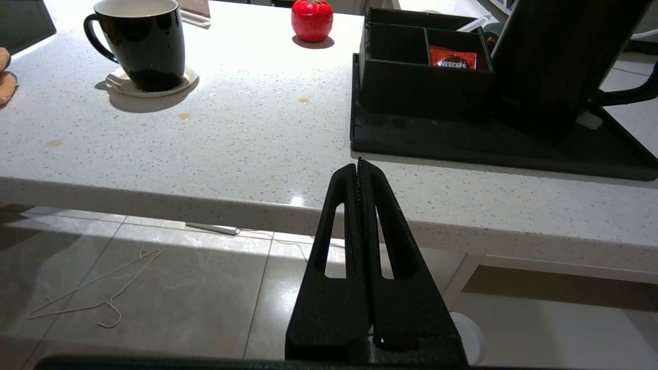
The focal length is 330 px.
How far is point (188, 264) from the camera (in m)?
1.147
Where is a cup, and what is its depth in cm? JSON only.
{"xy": [140, 22], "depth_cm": 35.4}
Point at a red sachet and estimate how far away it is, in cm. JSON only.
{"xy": [449, 58], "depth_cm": 42.1}
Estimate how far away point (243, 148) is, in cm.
33.4
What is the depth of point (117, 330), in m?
0.984
